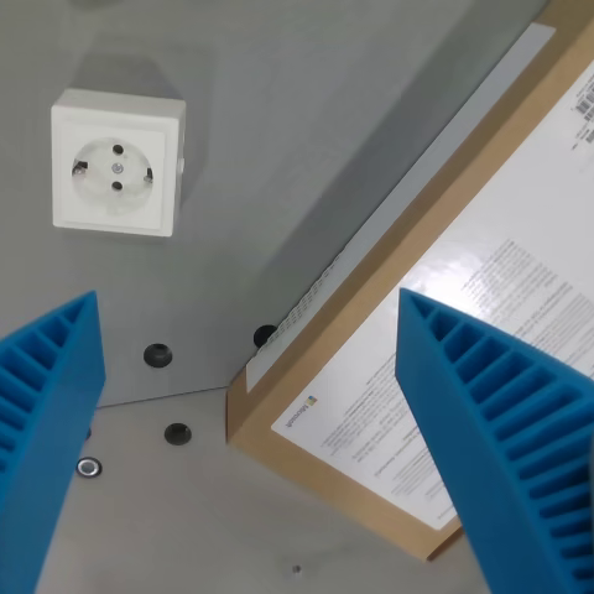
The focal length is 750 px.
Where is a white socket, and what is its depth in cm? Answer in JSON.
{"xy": [116, 142], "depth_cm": 38.0}
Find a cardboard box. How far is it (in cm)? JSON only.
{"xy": [507, 225], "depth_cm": 37.3}
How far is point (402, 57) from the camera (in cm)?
39.6
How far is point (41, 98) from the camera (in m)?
0.40
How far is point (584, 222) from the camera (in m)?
0.37
